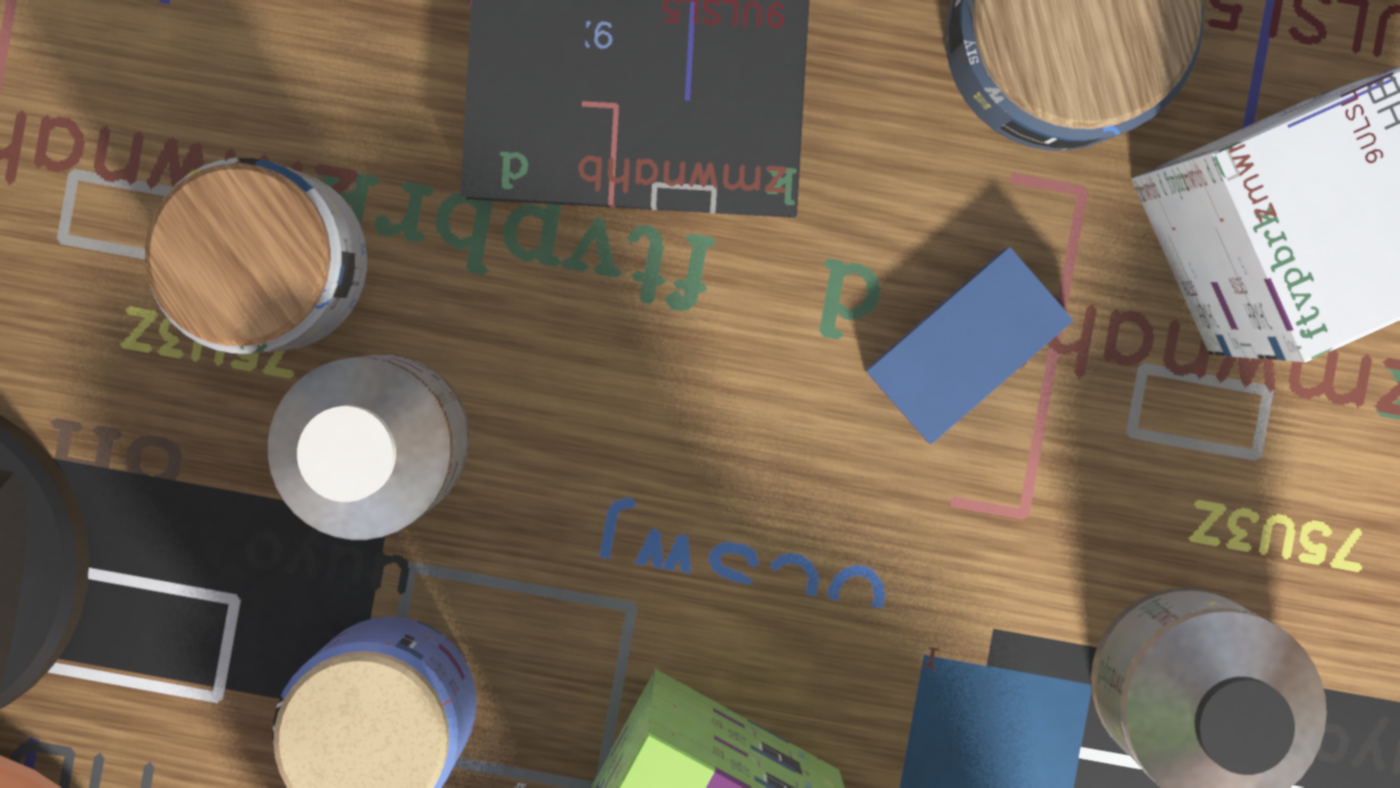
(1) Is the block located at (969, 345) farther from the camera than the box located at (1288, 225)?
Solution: Yes
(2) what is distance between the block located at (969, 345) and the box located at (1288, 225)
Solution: My estimate is 20.2 centimetres.
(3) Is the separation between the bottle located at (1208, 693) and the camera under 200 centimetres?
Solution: Yes
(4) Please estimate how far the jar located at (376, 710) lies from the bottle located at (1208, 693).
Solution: Roughly 26.6 centimetres.
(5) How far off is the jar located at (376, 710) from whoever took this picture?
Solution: Looks like 117.0 centimetres.
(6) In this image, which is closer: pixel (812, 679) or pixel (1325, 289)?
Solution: Pixel (1325, 289) is closer.
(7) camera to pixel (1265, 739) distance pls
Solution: Depth: 114.4 centimetres.
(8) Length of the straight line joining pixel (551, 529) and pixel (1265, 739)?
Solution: About 28.2 centimetres.
